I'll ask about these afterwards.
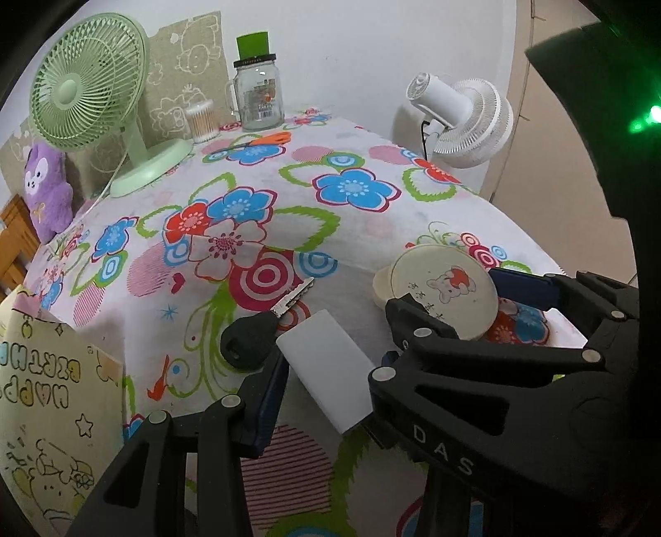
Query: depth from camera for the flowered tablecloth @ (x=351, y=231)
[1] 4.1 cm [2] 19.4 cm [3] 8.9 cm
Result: [2]
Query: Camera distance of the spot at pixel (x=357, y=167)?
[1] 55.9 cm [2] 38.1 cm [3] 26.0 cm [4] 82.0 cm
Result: [3]
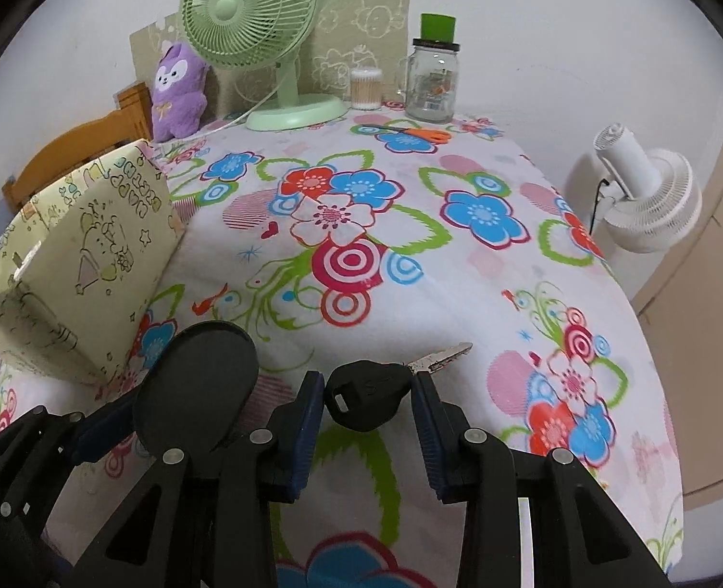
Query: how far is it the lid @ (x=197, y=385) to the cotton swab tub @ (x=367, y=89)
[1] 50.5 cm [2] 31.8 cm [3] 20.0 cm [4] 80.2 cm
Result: [1]
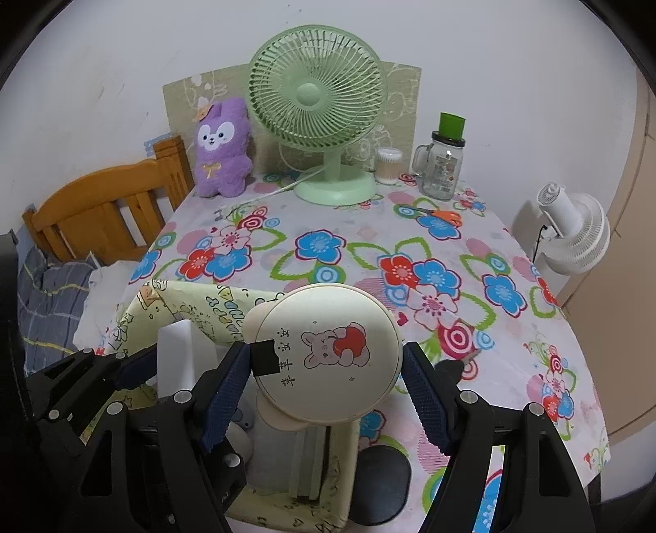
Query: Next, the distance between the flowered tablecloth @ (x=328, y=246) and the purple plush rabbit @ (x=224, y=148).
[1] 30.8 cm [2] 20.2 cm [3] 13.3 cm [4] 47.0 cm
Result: [1]
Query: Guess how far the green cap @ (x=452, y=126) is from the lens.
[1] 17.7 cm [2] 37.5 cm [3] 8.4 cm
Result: [2]
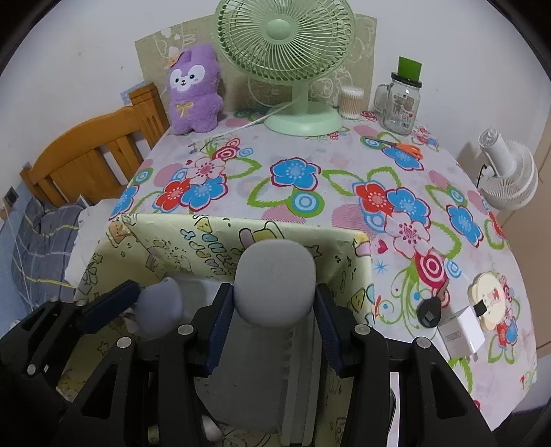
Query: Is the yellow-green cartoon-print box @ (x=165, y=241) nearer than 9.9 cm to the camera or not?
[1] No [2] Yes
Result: [1]
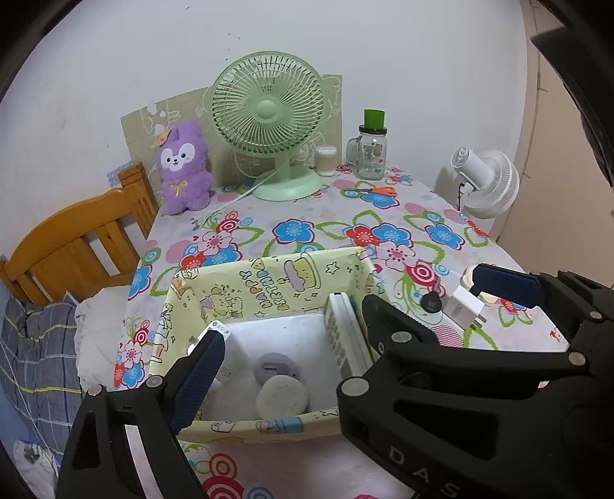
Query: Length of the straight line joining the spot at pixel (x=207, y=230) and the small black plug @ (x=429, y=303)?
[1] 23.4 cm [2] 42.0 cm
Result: [2]
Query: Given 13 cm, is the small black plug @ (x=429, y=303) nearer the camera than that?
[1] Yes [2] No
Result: [2]
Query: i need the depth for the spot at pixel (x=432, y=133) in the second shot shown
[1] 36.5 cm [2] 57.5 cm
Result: [1]
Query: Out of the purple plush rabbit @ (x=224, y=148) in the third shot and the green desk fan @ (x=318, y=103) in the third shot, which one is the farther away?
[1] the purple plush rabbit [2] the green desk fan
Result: [1]
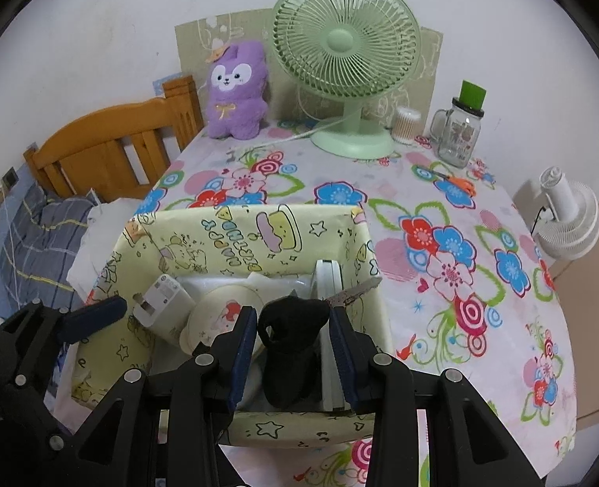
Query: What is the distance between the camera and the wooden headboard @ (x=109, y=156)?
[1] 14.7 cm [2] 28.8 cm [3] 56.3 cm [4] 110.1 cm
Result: [3]
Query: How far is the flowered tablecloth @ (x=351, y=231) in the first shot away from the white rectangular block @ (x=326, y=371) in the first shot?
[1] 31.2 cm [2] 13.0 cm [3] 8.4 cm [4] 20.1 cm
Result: [2]
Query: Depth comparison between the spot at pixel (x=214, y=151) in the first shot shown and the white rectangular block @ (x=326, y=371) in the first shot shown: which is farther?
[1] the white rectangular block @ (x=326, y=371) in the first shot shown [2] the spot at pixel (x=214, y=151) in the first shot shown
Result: [2]
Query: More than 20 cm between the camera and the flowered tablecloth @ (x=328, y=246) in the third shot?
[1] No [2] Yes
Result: [2]
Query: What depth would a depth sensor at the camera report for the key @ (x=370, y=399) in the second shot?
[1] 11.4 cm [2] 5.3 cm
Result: [1]
